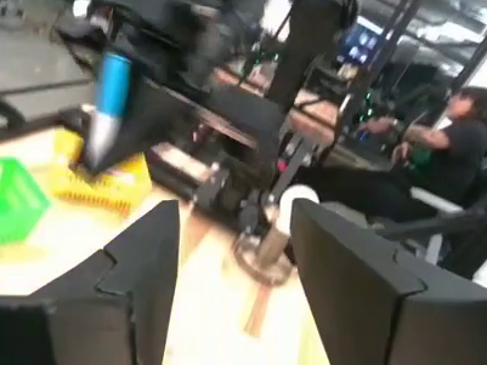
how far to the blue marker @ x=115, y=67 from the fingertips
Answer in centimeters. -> 17.3cm.
